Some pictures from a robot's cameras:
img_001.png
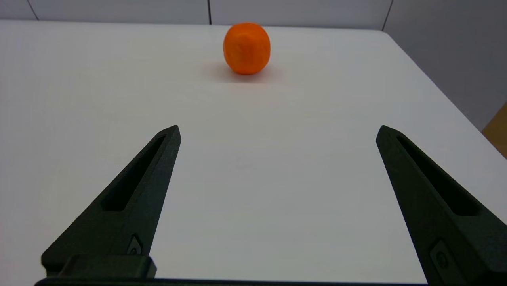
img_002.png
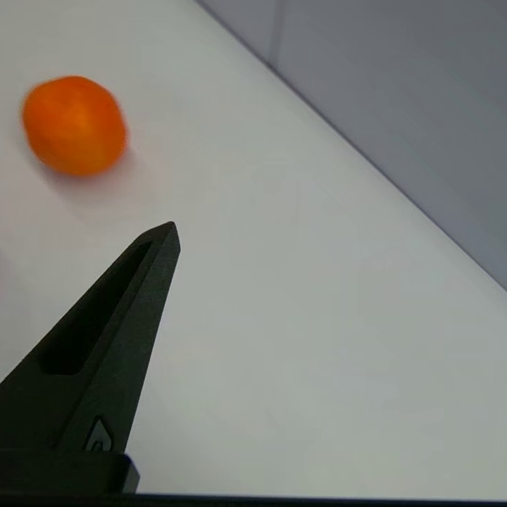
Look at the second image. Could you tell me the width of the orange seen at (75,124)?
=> 75 mm
